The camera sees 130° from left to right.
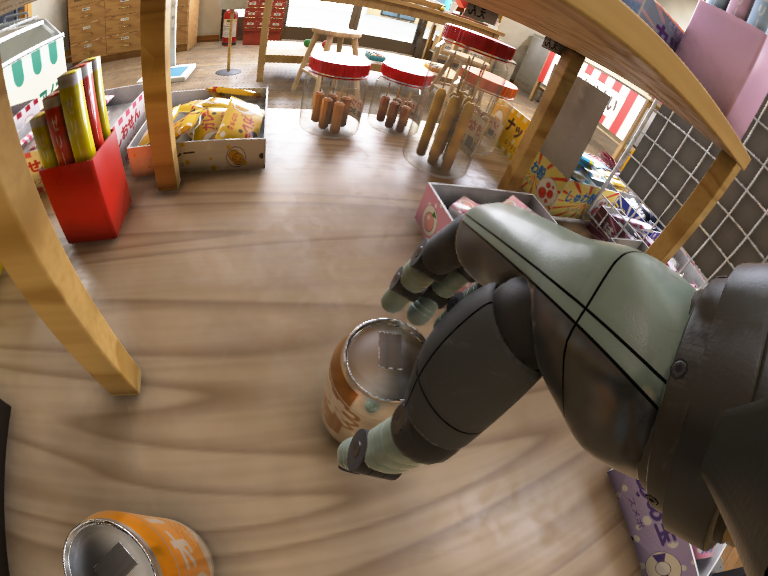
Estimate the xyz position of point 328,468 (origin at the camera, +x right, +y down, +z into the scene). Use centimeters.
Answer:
(-4.3, 13.9, 23.3)

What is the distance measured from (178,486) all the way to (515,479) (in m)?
0.28

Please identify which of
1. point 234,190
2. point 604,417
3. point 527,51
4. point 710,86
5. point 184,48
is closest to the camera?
point 604,417

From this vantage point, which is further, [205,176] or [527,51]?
[527,51]

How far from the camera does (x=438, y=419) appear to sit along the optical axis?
0.328 feet

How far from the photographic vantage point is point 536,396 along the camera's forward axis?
0.32m

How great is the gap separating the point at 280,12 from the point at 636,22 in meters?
3.69

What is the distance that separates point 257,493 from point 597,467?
1.076ft

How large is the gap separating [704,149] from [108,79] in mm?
3350

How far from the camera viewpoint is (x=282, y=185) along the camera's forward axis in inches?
17.42

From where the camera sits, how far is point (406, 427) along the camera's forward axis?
0.361 feet

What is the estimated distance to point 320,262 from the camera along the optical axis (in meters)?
0.37

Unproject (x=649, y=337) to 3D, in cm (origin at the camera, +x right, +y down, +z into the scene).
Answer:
(5.2, 1.0, 5.2)

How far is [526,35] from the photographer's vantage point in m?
3.42

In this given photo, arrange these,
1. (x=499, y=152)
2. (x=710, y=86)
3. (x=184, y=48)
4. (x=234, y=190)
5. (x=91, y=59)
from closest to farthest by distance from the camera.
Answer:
(x=710, y=86), (x=91, y=59), (x=234, y=190), (x=499, y=152), (x=184, y=48)

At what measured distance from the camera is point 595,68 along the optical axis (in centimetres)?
255.1

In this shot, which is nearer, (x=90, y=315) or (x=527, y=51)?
(x=90, y=315)

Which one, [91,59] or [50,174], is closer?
[91,59]

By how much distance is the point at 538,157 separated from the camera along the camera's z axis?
57.0cm

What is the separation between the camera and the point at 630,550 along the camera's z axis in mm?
210

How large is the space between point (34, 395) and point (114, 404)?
99mm

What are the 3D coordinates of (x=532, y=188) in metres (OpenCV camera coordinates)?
(0.290, -0.194, 0.598)

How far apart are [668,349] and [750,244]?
551 millimetres
